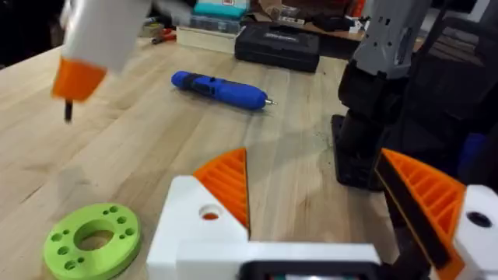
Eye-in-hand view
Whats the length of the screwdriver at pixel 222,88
Approximately 21.7 cm
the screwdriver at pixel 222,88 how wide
Approximately 4.6 cm
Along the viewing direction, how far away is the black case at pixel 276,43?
Approximately 78.5 cm
